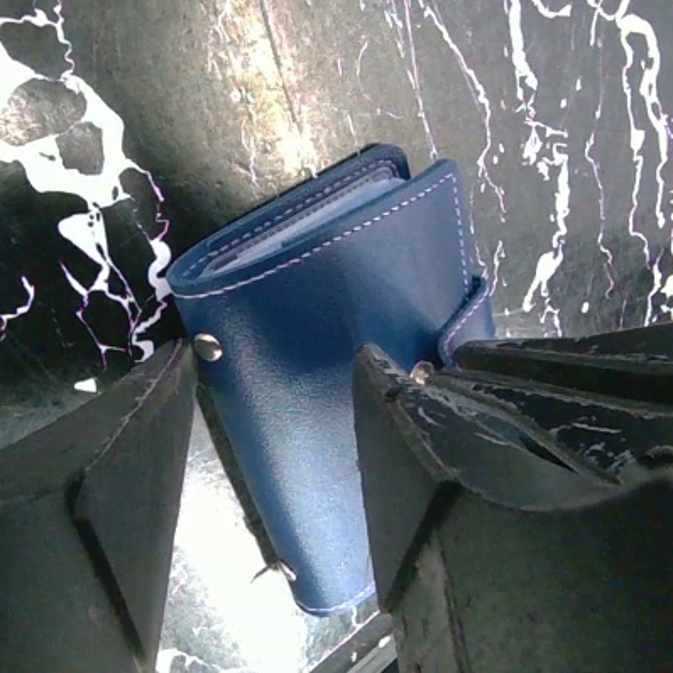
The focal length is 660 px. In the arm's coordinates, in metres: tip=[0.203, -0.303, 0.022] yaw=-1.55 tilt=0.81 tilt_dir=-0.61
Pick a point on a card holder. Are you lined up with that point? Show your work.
Card holder: pixel (327, 303)
Where the gripper would land if lowered straight down: (269, 358)
Error right in the image ~ 0.012 m
Error up in the image ~ 0.013 m
Image right, in the arm's axes = (cos(yaw), sin(yaw)) = (cos(-1.55), sin(-1.55)) = (0.021, -1.000)
Image up, in the arm's axes = (-sin(yaw), cos(yaw)) = (1.000, 0.021)
Move = error right * image right + error up * image up = 0.012 * (0.021, -1.000) + 0.013 * (1.000, 0.021) = (0.013, -0.012) m
Target = tip + move = (0.203, -0.303) + (0.013, -0.012) = (0.216, -0.315) m
Distance to move = sqrt(0.013**2 + (-0.012)**2) = 0.018 m
Lined up (within 0.02 m)? 0.018 < 0.02, so yes
